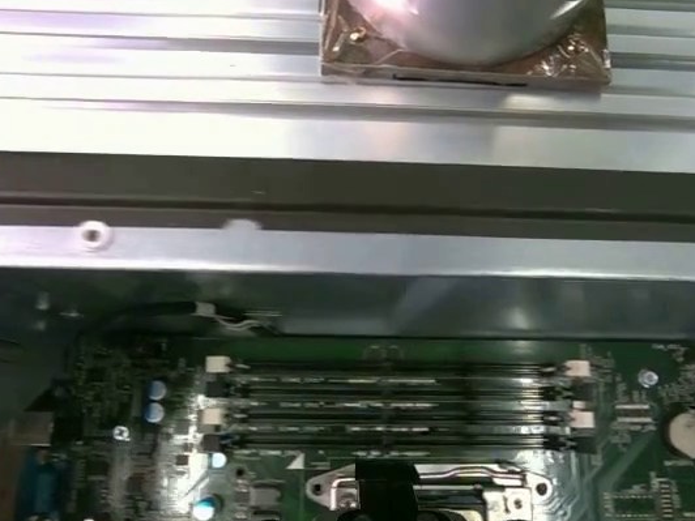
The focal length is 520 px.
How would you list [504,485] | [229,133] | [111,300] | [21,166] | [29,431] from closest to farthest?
[21,166], [111,300], [29,431], [504,485], [229,133]

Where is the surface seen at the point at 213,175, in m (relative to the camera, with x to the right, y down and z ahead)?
(-0.021, -0.013, 0.083)

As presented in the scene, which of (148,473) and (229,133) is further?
(229,133)

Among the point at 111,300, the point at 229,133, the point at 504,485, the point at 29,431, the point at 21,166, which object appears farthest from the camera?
the point at 229,133

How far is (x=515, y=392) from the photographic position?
0.223 metres

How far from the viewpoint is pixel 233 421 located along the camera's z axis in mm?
208

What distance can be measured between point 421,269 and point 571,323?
5.50 inches

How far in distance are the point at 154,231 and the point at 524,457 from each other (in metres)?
0.194

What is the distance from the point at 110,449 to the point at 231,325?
0.076 meters

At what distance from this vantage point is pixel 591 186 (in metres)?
0.086

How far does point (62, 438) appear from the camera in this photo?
0.200 metres

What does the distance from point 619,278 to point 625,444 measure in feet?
0.579

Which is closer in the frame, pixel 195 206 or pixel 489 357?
pixel 195 206

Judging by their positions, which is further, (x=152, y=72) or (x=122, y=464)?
(x=152, y=72)

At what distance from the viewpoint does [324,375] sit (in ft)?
0.734

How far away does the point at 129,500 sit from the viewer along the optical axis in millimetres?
209

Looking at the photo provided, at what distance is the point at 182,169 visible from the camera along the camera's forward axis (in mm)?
84

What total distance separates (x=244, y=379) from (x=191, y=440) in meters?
0.034

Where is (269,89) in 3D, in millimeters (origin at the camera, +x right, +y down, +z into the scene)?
(-40, -89, 275)

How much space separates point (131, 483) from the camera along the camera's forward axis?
0.210 m

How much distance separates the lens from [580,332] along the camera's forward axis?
21.6cm

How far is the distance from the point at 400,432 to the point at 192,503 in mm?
91

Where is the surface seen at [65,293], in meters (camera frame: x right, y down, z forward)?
(-0.088, 0.010, 0.161)
